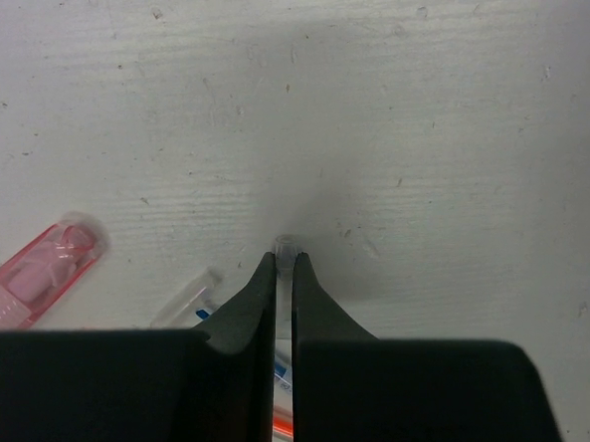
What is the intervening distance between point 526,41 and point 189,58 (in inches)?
4.23

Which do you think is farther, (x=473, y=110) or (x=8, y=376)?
(x=473, y=110)

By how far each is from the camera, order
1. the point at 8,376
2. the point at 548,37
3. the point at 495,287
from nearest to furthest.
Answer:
the point at 8,376 < the point at 548,37 < the point at 495,287

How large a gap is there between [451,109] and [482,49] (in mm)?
20

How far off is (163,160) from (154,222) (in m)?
0.025

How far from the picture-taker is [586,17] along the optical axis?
11.4 cm

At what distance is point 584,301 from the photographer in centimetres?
14.9

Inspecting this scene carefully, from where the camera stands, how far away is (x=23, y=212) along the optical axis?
0.151 m

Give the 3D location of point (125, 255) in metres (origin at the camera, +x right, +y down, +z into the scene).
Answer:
(-0.067, 0.014, 0.155)

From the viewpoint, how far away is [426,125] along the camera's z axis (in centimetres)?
12.9

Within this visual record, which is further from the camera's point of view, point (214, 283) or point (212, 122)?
point (214, 283)

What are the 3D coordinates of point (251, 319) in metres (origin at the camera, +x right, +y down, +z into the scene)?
(-0.010, 0.023, 0.093)

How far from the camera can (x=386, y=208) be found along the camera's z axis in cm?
14.1

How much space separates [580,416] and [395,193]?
112 millimetres

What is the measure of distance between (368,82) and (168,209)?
3.34 inches

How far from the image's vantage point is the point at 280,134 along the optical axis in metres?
0.134

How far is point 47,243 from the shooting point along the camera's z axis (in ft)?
0.475

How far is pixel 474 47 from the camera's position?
120 mm

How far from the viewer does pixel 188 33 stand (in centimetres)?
12.4

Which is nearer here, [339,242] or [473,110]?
[473,110]

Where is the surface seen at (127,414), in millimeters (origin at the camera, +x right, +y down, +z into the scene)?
(-18, 21, 43)

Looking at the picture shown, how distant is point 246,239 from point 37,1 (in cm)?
10.2

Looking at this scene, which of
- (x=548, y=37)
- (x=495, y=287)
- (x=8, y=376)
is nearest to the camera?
(x=8, y=376)
